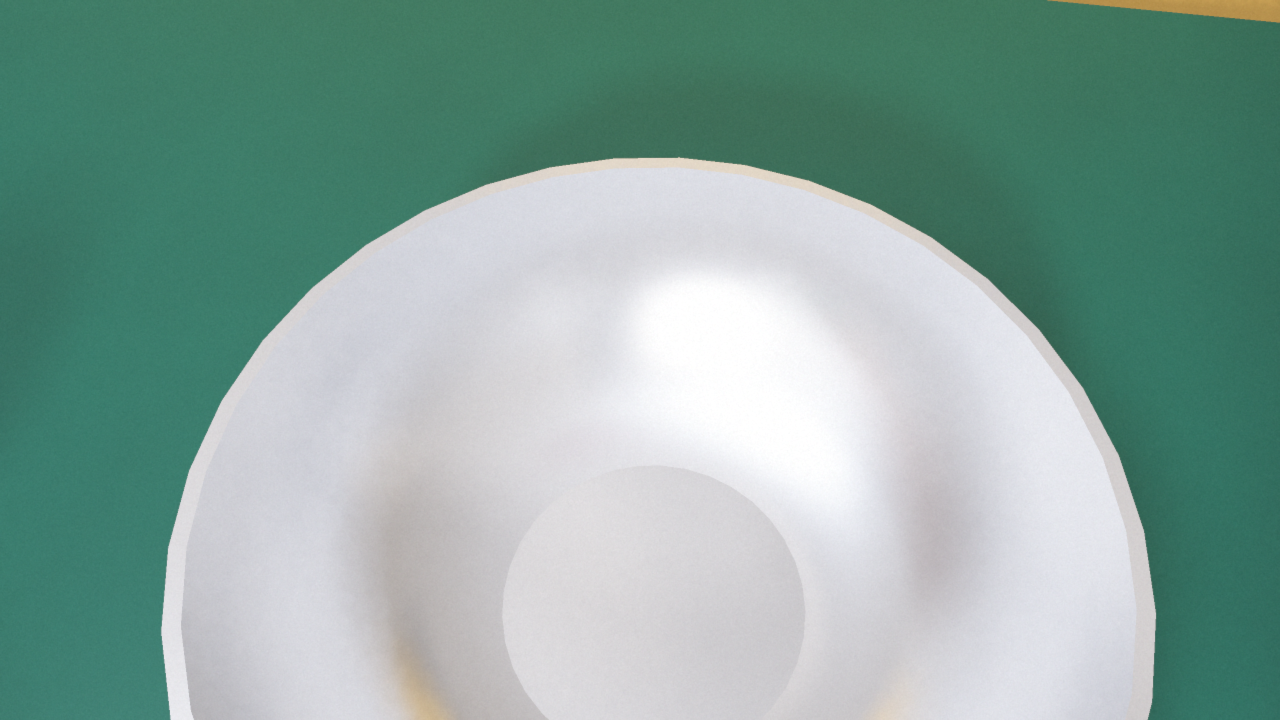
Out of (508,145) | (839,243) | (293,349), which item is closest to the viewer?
(293,349)

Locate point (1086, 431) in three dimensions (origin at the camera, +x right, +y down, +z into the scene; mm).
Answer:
(81, 13, 171)

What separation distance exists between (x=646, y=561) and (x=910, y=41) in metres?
0.20

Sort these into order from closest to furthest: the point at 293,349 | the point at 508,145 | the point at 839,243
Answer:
the point at 293,349 → the point at 839,243 → the point at 508,145

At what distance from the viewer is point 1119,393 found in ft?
0.79

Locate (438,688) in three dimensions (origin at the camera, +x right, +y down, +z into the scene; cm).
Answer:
(-4.1, 6.7, 19.2)

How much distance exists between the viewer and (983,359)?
19.3 centimetres

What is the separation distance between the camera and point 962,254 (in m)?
0.27

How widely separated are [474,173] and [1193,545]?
8.37 inches

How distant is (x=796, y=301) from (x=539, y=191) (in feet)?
0.21

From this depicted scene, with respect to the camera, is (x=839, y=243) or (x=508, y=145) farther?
(x=508, y=145)

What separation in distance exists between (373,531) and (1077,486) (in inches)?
5.51

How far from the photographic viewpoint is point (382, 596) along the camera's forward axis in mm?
196

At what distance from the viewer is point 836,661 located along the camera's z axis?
19.8cm

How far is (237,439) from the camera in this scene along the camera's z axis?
0.570ft

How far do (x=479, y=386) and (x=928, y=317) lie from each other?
0.10m

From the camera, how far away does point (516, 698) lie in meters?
0.19

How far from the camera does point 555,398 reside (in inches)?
8.89

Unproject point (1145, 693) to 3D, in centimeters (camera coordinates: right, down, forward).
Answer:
(7.8, 5.1, 14.5)

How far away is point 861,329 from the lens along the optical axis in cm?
21.2

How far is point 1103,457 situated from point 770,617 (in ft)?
0.25

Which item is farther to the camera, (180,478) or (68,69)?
(68,69)
